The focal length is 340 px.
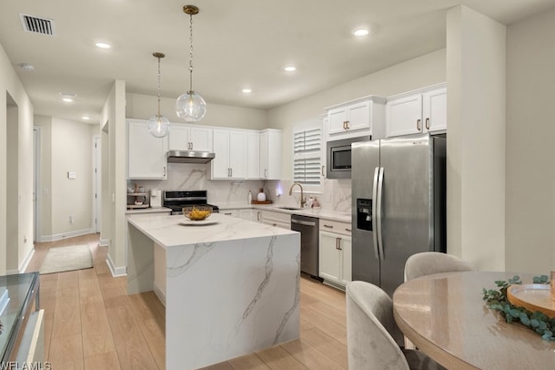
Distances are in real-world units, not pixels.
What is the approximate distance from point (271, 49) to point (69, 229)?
22.0ft

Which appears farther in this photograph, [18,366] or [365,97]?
[365,97]

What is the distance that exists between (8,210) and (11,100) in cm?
142

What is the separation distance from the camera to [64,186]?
300 inches

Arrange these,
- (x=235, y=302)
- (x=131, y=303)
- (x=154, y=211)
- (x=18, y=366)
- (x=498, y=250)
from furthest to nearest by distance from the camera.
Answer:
1. (x=154, y=211)
2. (x=131, y=303)
3. (x=498, y=250)
4. (x=235, y=302)
5. (x=18, y=366)

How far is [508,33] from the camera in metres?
3.06

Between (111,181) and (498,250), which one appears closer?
(498,250)

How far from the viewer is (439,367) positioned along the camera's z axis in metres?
1.49

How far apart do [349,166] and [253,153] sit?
2.36 metres

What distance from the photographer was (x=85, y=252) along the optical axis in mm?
6100

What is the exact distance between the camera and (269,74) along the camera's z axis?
173 inches

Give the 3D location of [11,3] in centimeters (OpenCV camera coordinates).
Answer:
(-206, -141, 265)

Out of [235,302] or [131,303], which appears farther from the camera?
[131,303]

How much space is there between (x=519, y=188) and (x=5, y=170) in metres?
5.09

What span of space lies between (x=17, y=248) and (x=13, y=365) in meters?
4.47

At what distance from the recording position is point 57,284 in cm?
428

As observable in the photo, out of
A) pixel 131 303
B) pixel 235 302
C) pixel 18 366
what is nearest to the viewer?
pixel 18 366

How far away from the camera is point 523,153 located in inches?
116

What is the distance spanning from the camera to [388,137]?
152 inches

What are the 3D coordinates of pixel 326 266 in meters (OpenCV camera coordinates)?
(0.60, 1.01, 4.23)

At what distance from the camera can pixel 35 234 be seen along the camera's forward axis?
23.6 ft

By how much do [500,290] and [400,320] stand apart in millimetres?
502

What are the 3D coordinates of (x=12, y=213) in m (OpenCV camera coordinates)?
(-3.51, 0.38, 4.53)
